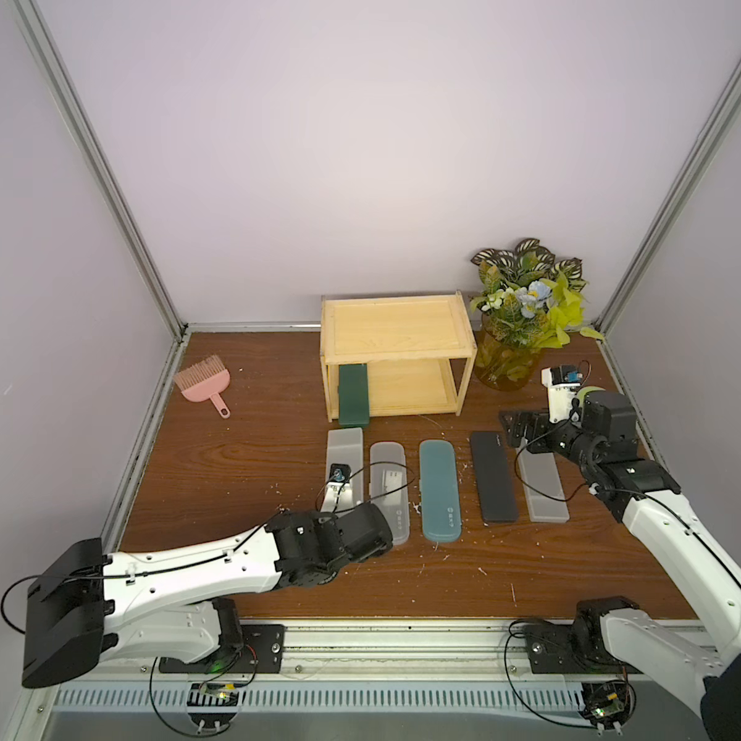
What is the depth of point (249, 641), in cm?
75.4
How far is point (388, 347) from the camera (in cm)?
90.6
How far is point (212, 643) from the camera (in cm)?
61.3
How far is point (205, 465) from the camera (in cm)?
97.8
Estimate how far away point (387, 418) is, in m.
1.049
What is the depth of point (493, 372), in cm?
111.1
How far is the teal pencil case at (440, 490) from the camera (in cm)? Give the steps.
True size ≈ 21.7 cm
Endpoints: (437, 439), (443, 542)
Size in pixels = sqrt((443 - 437)^2 + (542 - 439)^2) = 103 px
Focal length ≈ 450 px
Depth = focal length * true size / size in pixels = 450 * 21.7 / 103 = 94.8 cm
